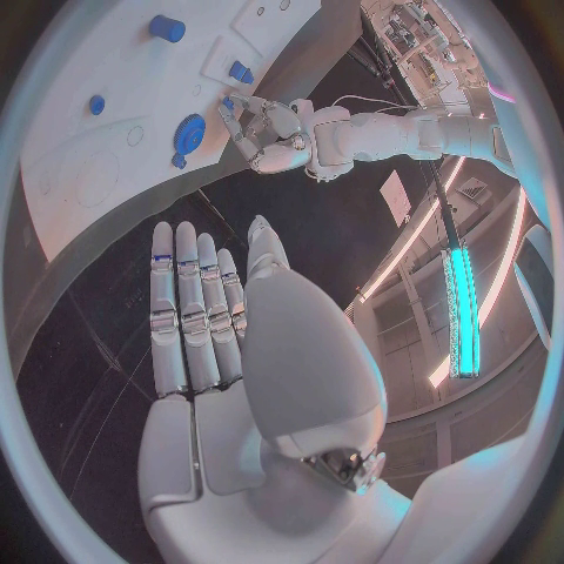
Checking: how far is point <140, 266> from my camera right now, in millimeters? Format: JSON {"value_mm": 588}
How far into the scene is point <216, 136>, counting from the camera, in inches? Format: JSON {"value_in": 11.0}
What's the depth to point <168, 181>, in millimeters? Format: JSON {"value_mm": 243}
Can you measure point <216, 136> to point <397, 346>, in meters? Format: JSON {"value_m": 2.974}
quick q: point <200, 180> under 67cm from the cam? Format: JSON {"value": true}
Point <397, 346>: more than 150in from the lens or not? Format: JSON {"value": false}
